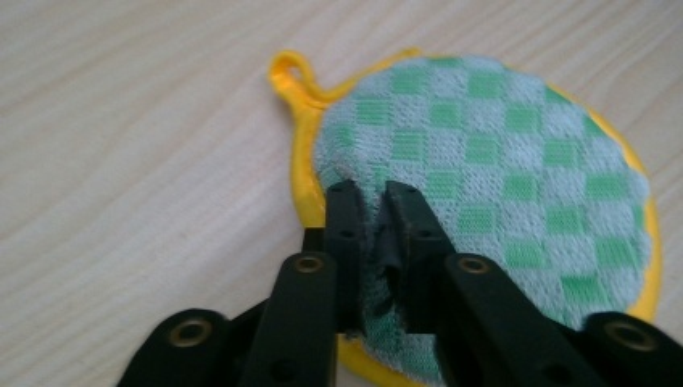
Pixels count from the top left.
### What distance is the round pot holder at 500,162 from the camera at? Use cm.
About 11.2 cm

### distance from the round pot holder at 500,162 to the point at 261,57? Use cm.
About 10.6 cm

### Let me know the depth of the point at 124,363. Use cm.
About 12.0 cm

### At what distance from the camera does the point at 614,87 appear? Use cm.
About 15.0 cm

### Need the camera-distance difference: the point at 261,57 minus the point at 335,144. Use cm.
About 3.5 cm

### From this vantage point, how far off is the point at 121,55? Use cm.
About 15.1 cm

